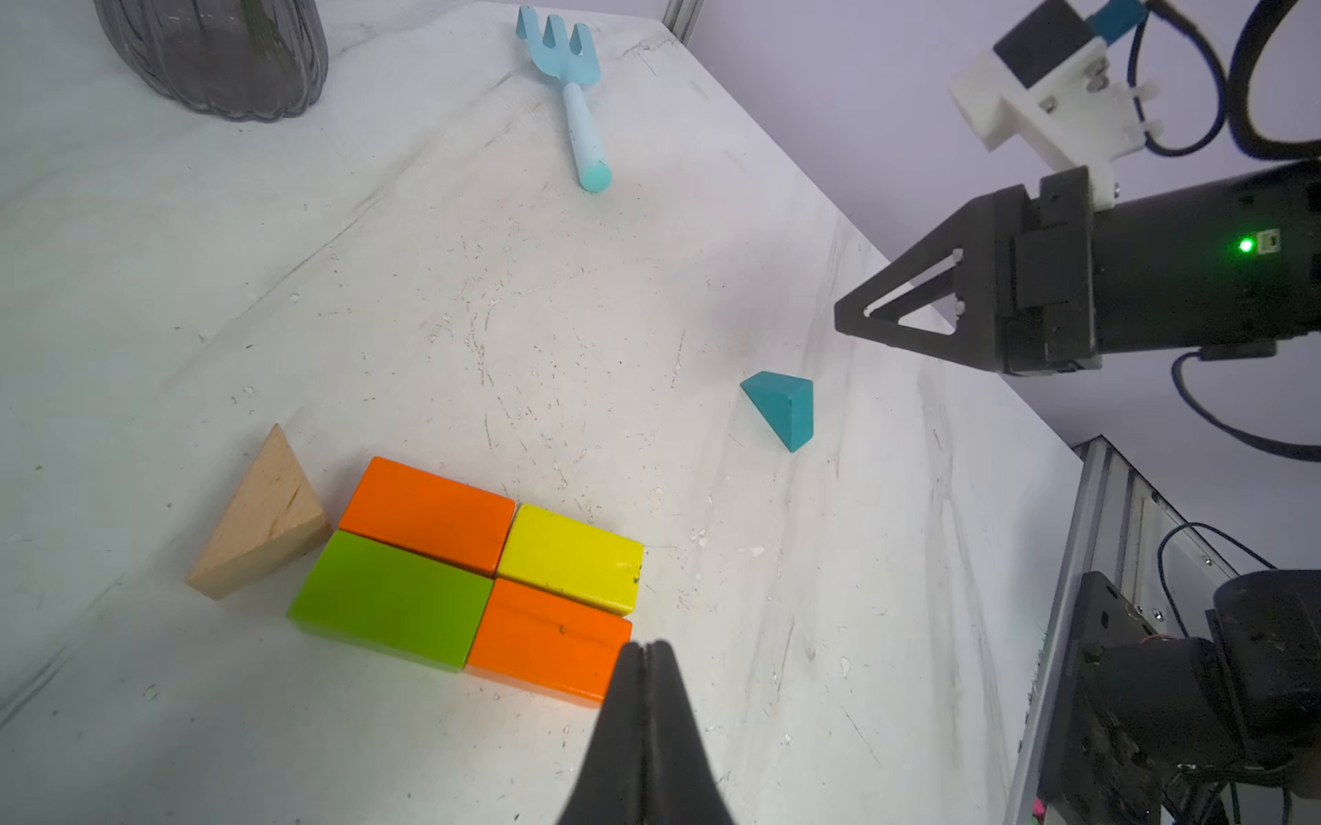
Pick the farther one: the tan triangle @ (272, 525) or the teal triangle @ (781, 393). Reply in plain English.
It's the teal triangle.
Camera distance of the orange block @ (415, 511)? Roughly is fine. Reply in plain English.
The depth is 185 millimetres.
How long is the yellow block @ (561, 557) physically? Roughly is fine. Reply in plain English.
I'd guess 59 millimetres.
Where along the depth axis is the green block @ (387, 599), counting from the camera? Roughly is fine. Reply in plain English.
The green block @ (387, 599) sits about 167 millimetres away.
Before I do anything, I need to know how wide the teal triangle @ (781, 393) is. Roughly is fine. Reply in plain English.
38 millimetres
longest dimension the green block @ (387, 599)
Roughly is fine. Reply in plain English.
I'd guess 60 millimetres.
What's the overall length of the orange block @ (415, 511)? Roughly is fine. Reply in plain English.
I'd put the orange block @ (415, 511) at 59 millimetres.
